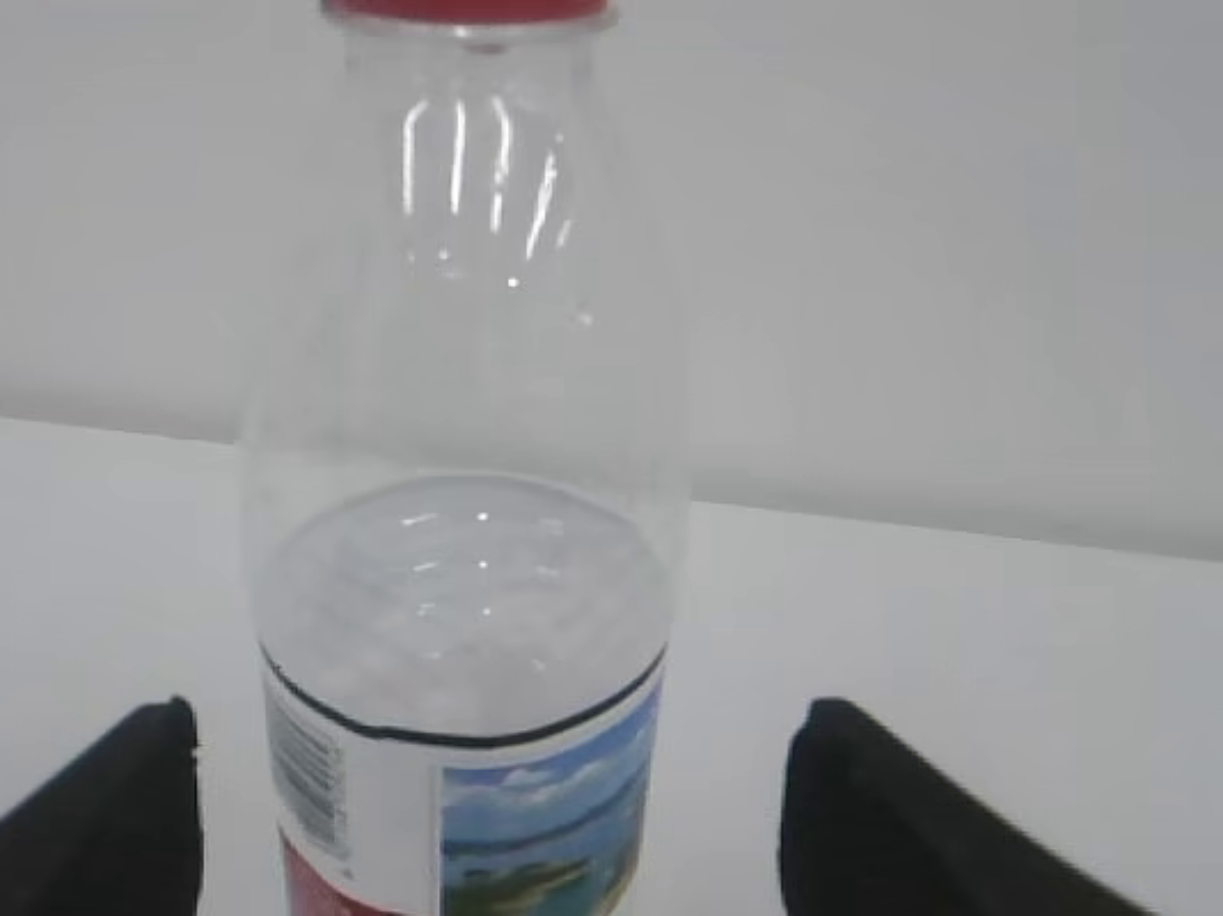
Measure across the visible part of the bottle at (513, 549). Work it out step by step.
Actual span ≈ 15.3 cm
Opposite edges: (248, 549), (681, 549)
Span in the image = 681 - 248 = 433 px
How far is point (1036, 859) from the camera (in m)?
0.084
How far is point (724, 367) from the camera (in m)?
0.417
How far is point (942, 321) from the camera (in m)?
0.393
